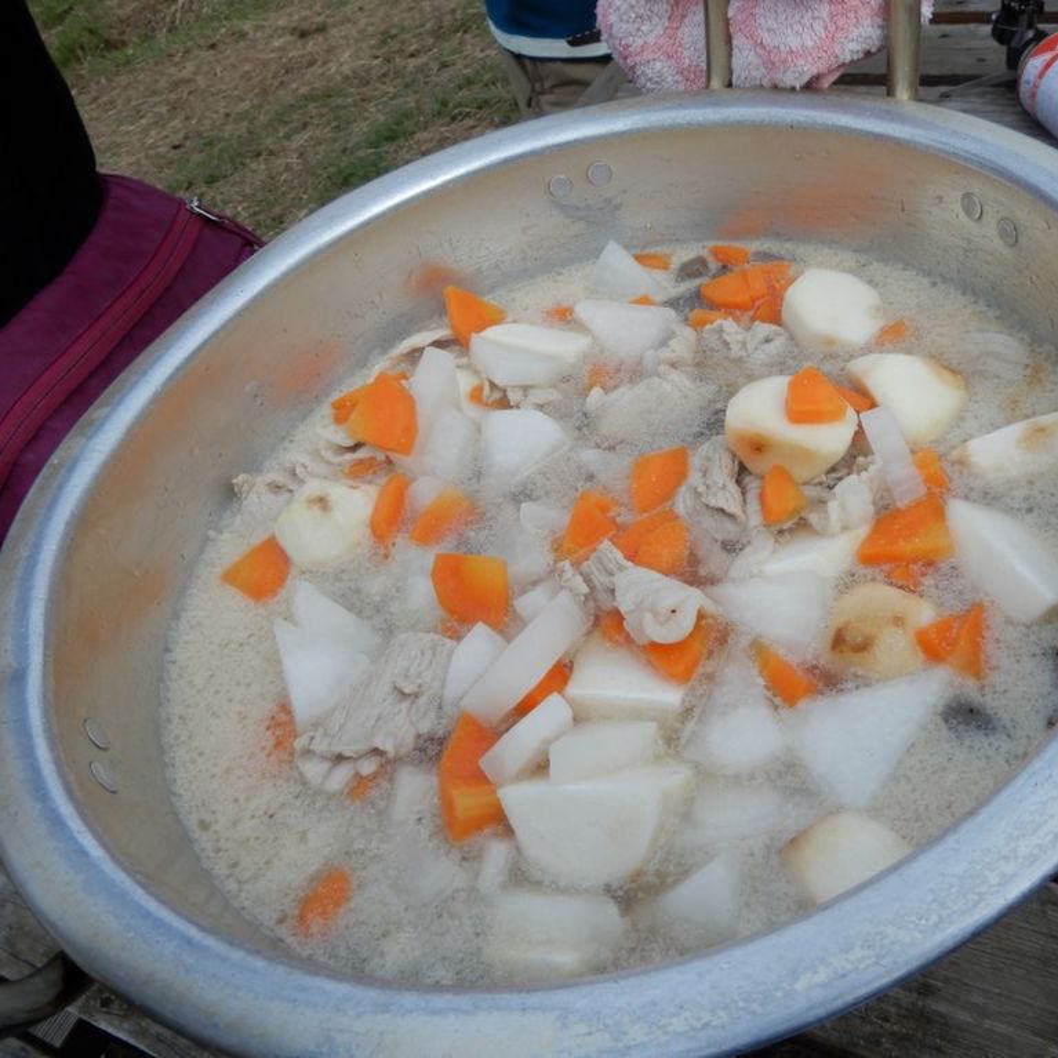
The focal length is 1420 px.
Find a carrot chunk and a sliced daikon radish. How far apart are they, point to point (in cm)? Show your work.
Carrot chunk: pixel (466, 781), depth ≈ 53.2 cm
Sliced daikon radish: pixel (595, 822), depth ≈ 50.5 cm
Offset across the image ≈ 5.1 cm
Depth offset = 53.2 - 50.5 = 2.7 cm
Total distance = √(offset across the image² + depth offset²) = √(5.1² + 2.7²) = 5.8 cm
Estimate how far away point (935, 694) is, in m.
0.538
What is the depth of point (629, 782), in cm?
50.7
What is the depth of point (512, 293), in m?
0.756
